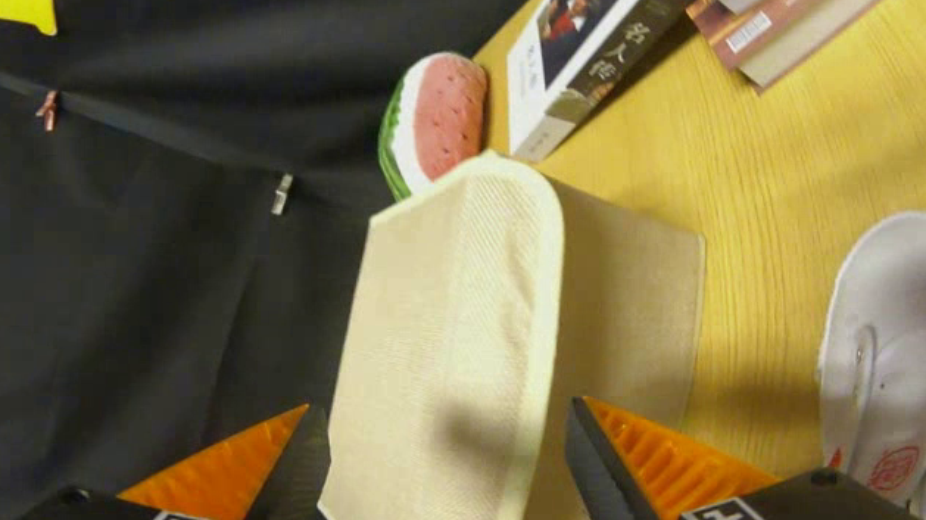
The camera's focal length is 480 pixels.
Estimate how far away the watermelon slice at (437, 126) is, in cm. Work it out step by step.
Real size: about 12.7 cm
Opposite edges: (382, 123), (482, 130)
Size in pixels = sqrt((482 - 382)^2 + (130 - 123)^2) = 100 px
Distance from the camera = focal length * real size / size in pixels = 480 * 12.7 / 100 = 61.0 cm
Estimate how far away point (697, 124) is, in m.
0.331
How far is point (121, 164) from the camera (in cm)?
104.5
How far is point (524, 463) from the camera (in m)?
0.169
